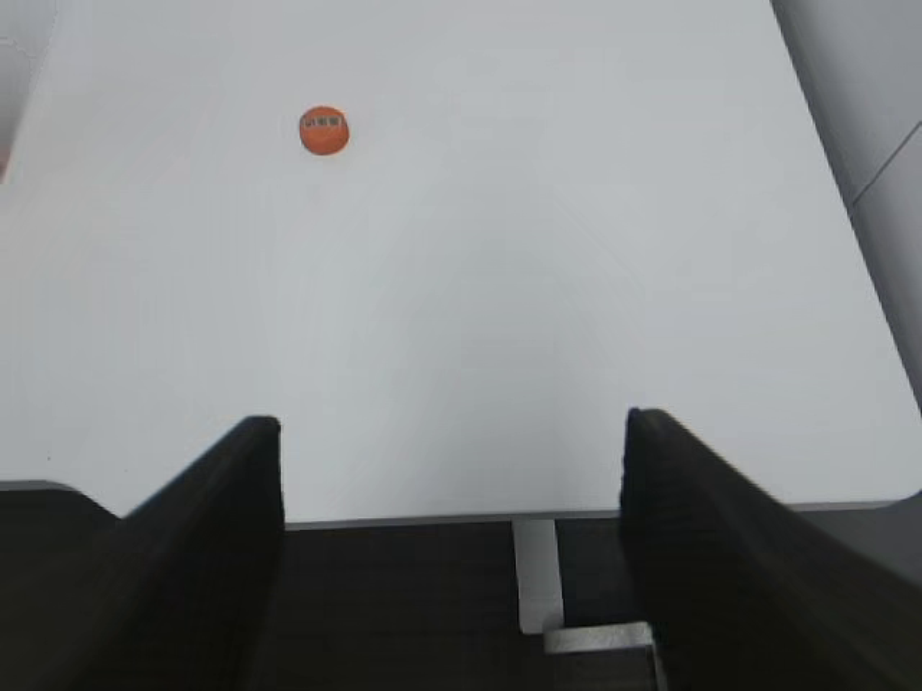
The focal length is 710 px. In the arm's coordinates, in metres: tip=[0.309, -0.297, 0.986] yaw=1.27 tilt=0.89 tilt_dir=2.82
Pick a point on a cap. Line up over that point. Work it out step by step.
Cap: pixel (324, 128)
Going straight down, the gripper lands at: (429, 644)
Error right in the image ≈ -0.070 m
Error up in the image ≈ 0.268 m
Image right, in the arm's axes = (cos(yaw), sin(yaw)) = (cos(1.27), sin(1.27)) = (0.296, 0.955)
Image up, in the arm's axes = (-sin(yaw), cos(yaw)) = (-0.955, 0.296)
Move = error right × image right + error up × image up = -0.070 × (0.296, 0.955) + 0.268 × (-0.955, 0.296) = (-0.277, 0.012) m
Target = tip + move = (0.309, -0.297) + (-0.277, 0.012) = (0.032, -0.285) m
Distance to move = √((-0.277)² + 0.012²) = 0.277 m
Lined up to begin with (within 0.02 m)? 0.277 ≥ 0.02, so no
